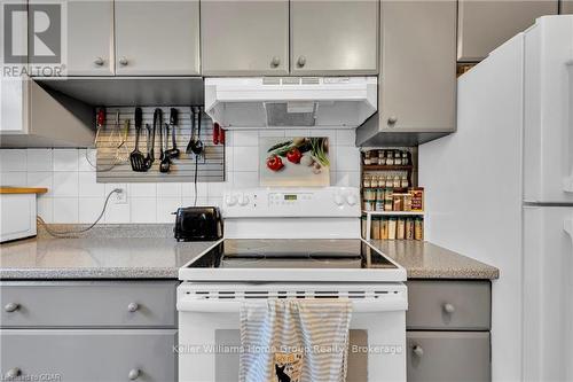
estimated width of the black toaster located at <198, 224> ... 0.2 meters.
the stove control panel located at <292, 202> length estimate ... 0.7 meters.
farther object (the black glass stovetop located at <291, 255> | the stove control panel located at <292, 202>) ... The stove control panel.
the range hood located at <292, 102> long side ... 0.7 meters.
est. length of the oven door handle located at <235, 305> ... 0.8 meters.
